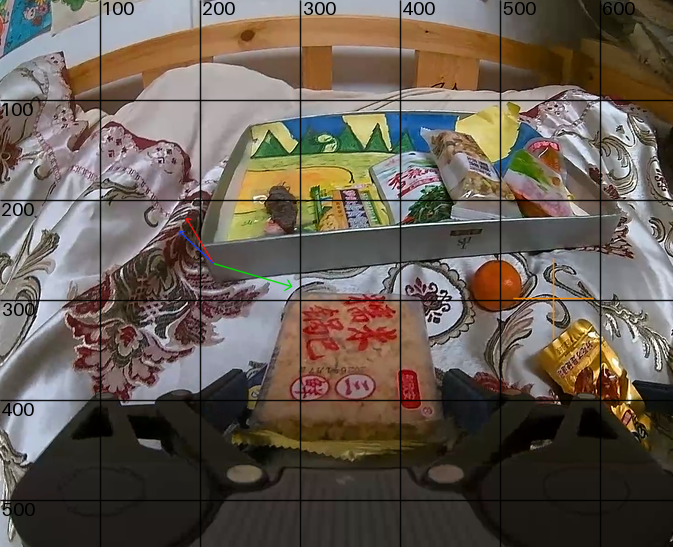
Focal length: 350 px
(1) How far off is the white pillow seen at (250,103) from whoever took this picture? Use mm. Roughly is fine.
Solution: Approximately 413 mm
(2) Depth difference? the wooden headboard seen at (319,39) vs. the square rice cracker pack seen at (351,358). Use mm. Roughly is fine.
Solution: Approximately 298 mm
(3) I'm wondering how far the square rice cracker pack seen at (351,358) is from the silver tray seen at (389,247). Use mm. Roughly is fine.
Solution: Approximately 107 mm
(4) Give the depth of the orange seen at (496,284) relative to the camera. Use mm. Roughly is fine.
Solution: Approximately 203 mm
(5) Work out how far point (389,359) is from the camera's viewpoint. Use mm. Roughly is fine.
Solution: Approximately 146 mm
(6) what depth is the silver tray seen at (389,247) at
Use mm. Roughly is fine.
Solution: Approximately 234 mm
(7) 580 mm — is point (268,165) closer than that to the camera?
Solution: Yep
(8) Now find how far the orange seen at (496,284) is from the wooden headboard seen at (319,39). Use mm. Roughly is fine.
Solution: Approximately 462 mm
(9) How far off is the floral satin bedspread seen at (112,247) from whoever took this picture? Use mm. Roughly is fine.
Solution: Approximately 232 mm
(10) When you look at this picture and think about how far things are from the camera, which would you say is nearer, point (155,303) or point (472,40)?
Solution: Point (155,303)
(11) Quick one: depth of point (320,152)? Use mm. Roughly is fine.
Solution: Approximately 390 mm
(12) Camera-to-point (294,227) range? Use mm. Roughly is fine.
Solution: Approximately 278 mm
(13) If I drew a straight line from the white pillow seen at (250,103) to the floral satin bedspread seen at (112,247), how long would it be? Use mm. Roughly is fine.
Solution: Approximately 281 mm
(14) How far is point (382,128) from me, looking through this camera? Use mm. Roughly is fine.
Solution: Approximately 408 mm
